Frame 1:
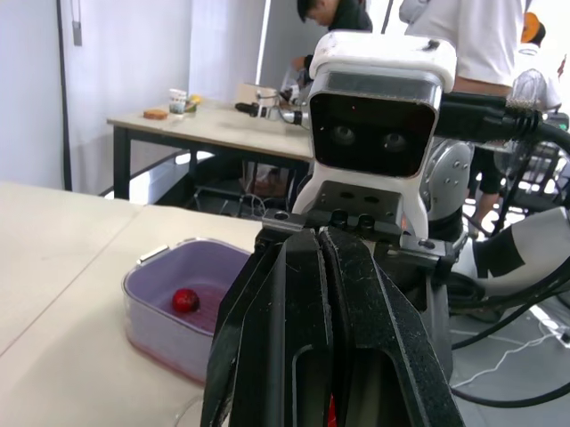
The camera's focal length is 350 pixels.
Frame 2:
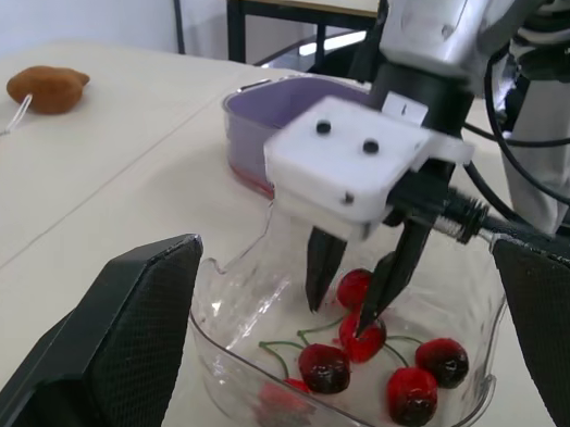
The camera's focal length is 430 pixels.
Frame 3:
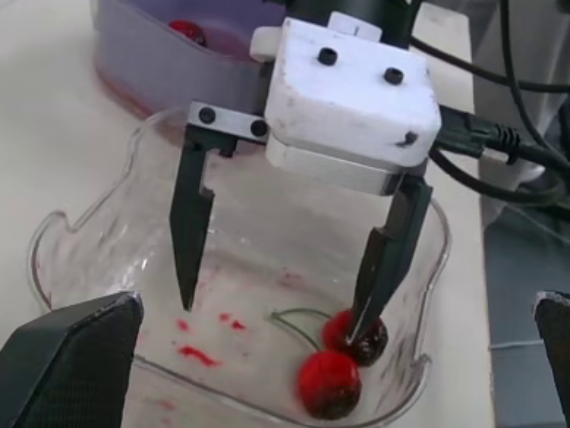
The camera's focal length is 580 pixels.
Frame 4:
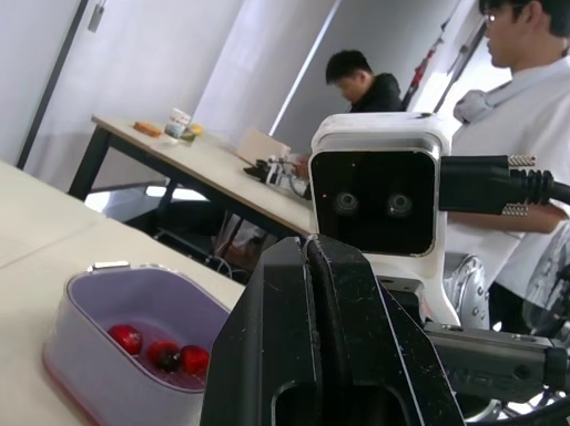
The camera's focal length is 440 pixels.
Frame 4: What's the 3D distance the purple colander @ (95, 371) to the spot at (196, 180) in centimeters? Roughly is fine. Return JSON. {"result_cm": 100}
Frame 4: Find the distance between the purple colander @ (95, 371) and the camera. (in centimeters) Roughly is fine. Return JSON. {"result_cm": 29}
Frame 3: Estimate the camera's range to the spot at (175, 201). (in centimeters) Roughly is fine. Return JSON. {"result_cm": 23}
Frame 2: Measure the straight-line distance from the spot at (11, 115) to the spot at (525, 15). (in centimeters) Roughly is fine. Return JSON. {"result_cm": 57}
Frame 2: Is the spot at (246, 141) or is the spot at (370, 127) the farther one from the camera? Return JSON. {"result": "spot at (246, 141)"}
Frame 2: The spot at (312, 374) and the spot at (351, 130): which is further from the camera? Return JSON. {"result": "spot at (312, 374)"}
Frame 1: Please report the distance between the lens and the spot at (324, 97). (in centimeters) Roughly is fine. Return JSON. {"result_cm": 11}
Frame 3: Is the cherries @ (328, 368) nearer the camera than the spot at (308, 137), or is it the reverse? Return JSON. {"result": "spot at (308, 137)"}
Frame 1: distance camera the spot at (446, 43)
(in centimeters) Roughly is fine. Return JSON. {"result_cm": 11}
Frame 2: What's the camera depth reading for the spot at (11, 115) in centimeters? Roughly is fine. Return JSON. {"result_cm": 54}
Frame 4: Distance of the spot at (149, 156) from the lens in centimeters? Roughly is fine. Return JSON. {"result_cm": 127}
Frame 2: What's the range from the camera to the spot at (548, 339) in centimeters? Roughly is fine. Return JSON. {"result_cm": 7}
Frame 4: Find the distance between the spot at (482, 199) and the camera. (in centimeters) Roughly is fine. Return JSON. {"result_cm": 14}
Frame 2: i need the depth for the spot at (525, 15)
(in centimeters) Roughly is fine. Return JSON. {"result_cm": 17}
